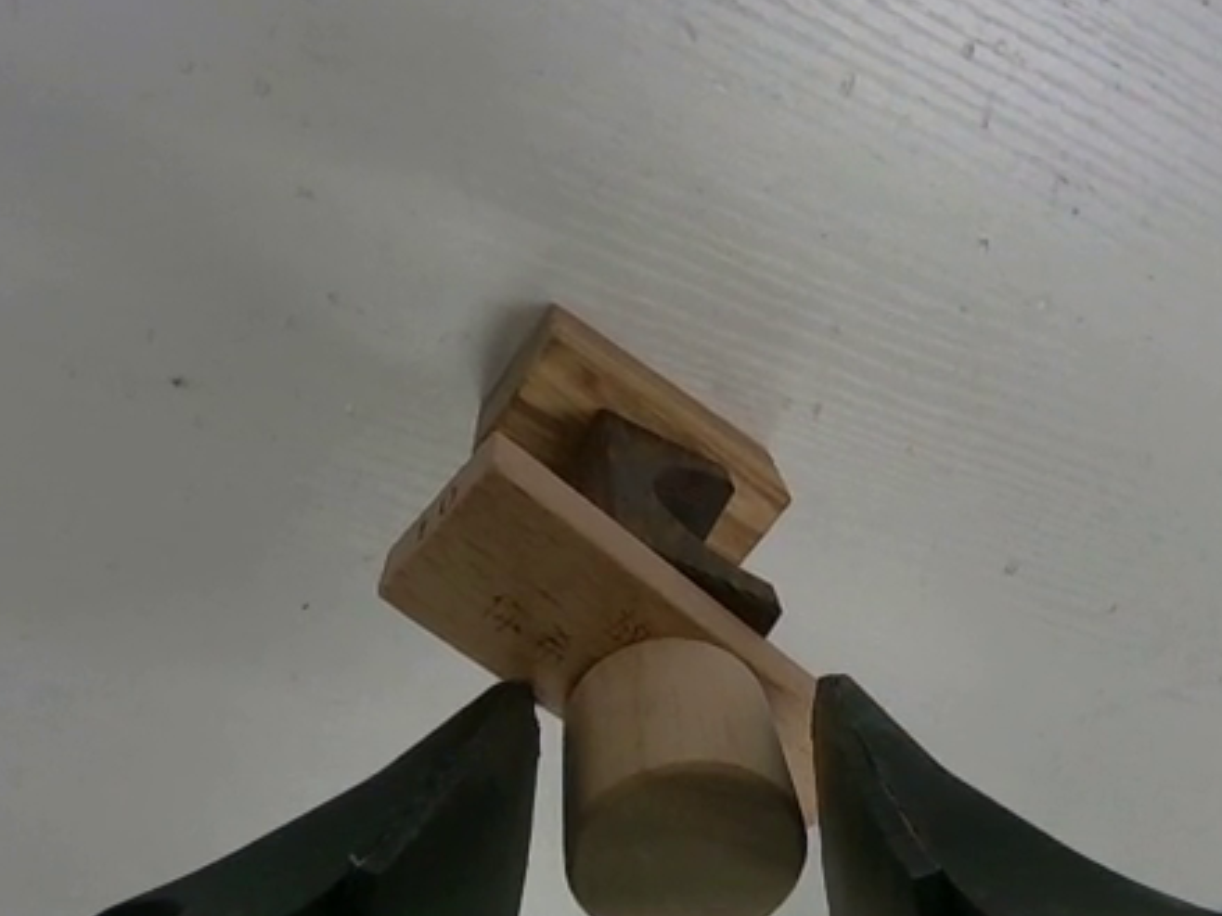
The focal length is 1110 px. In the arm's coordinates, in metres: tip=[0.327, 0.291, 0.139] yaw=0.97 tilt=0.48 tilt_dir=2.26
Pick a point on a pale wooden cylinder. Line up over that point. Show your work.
Pale wooden cylinder: pixel (686, 831)
Where the gripper would land: (674, 701)
Offset right in the image: about -0.001 m
Offset up in the image: about -0.003 m
Image right, in the arm's axes = (cos(yaw), sin(yaw)) = (cos(0.97), sin(0.97)) = (0.565, 0.825)
Image up, in the arm's axes = (-sin(yaw), cos(yaw)) = (-0.825, 0.565)
Move = offset right * image right + offset up * image up = -0.001 * (0.565, 0.825) + (-0.003) * (-0.825, 0.565) = (0.002, -0.003) m
Goal = tip + move = (0.327, 0.291) + (0.002, -0.003) = (0.329, 0.288) m
Distance to move = sqrt(0.002^2 + (-0.003)^2) = 0.004 m
Lined up before the move (within 0.02 m)? 0.004 < 0.02, so yes
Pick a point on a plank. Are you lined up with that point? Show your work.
Plank: pixel (513, 566)
Where the gripper would land: (674, 701)
Offset right in the image: about -0.020 m
Offset up in the image: about 0.019 m
Image right, in the arm's axes = (cos(yaw), sin(yaw)) = (cos(0.97), sin(0.97)) = (0.565, 0.825)
Image up, in the arm's axes = (-sin(yaw), cos(yaw)) = (-0.825, 0.565)
Move = offset right * image right + offset up * image up = -0.020 * (0.565, 0.825) + 0.019 * (-0.825, 0.565) = (-0.027, -0.006) m
Goal = tip + move = (0.327, 0.291) + (-0.027, -0.006) = (0.300, 0.285) m
Distance to move = sqrt((-0.027)^2 + (-0.006)^2) = 0.028 m
Lined up (within 0.02 m)? 0.028 >= 0.02, so no
